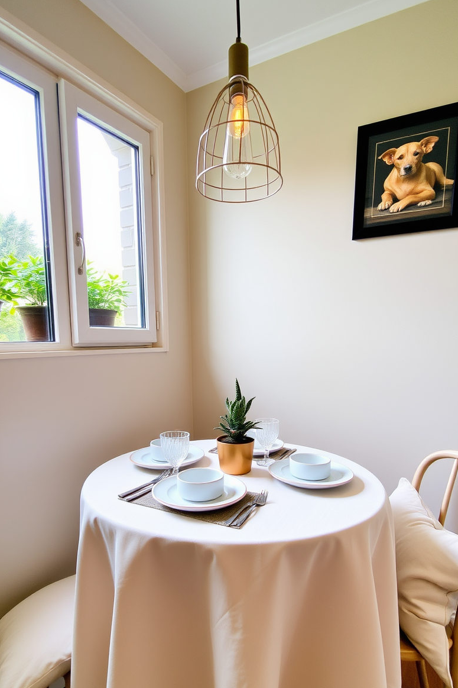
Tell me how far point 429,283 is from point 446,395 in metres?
0.48

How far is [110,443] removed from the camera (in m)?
1.54

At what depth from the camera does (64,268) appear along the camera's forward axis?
1.47 m

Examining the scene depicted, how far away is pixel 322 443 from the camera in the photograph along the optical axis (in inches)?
69.1

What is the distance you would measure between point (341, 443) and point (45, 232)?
1583 mm

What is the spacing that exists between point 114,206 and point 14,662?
172cm

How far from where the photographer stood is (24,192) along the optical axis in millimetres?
1376

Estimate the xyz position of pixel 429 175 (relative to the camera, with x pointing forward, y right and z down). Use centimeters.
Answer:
(155, 81, -67)

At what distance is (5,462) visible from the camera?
3.79 ft

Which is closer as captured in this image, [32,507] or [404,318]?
[32,507]

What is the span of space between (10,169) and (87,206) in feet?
1.00

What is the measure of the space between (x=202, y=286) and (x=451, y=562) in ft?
5.51

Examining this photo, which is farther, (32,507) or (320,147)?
(320,147)

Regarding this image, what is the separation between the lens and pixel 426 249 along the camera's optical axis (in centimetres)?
157

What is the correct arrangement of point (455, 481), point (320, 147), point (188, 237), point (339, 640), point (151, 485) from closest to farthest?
point (339, 640), point (151, 485), point (455, 481), point (320, 147), point (188, 237)

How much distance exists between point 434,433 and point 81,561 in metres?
1.44

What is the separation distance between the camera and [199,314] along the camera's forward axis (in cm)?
213

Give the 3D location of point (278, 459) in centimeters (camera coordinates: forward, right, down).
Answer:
(124, 17, 42)

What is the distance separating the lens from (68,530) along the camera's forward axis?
133 cm

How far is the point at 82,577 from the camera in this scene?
0.83 meters

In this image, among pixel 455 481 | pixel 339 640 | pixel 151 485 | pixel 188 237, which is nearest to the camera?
pixel 339 640

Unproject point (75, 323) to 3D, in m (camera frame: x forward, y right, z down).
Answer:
(1.47, -0.63, -0.07)

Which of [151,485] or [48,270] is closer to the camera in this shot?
[151,485]
